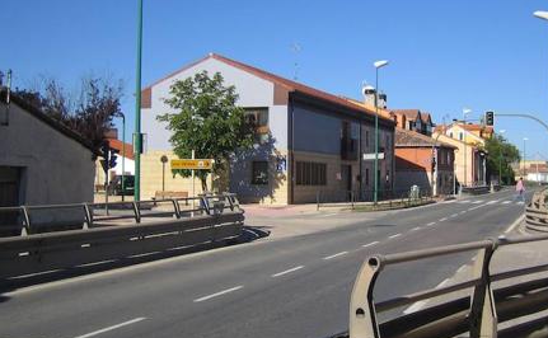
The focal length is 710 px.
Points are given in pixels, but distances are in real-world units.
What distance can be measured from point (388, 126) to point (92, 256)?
2117 inches

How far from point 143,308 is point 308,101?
39.7 meters

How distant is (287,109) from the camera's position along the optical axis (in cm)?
4574

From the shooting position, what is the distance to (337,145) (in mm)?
53576

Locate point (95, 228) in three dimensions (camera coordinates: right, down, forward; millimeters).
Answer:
(-3609, 1199, 14540)

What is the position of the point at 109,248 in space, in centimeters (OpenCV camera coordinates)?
(-335, 162, 1462)

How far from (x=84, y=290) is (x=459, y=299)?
311 inches

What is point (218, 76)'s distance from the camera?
4390 cm

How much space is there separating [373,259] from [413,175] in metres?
72.9

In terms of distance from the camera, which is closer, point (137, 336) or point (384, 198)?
point (137, 336)

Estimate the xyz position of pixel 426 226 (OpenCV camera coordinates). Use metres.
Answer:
(5.99, 2.27, 27.58)

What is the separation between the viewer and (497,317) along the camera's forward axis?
5.46 meters

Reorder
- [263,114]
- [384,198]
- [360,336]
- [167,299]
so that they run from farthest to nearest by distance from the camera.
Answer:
[384,198] > [263,114] > [167,299] > [360,336]

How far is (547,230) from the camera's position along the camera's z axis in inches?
867

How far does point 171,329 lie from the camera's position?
833 centimetres

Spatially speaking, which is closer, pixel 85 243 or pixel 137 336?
pixel 137 336

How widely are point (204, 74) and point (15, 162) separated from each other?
27174 mm

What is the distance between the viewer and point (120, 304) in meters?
10.2

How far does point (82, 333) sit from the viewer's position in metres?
8.16

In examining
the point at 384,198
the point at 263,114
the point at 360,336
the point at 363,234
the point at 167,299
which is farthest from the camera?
the point at 384,198

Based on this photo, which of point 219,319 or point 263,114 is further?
point 263,114

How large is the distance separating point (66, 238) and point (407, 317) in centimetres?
989

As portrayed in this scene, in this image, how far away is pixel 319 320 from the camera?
880 centimetres
